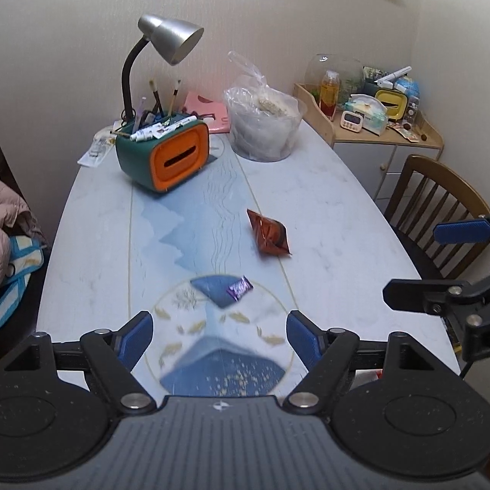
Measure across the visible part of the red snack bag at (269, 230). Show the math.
Real size: about 5.9 cm
Edges: (254, 235), (284, 227)
Size in pixels = sqrt((284 - 254)^2 + (235 - 227)^2) = 31 px
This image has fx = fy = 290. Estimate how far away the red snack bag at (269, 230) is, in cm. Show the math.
Depth = focal length * real size / size in pixels = 290 * 5.9 / 31 = 55.2 cm
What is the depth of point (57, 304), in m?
0.480
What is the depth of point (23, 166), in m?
1.014
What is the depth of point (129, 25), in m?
0.717
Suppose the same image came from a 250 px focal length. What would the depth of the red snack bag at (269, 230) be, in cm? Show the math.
Depth = focal length * real size / size in pixels = 250 * 5.9 / 31 = 47.6 cm
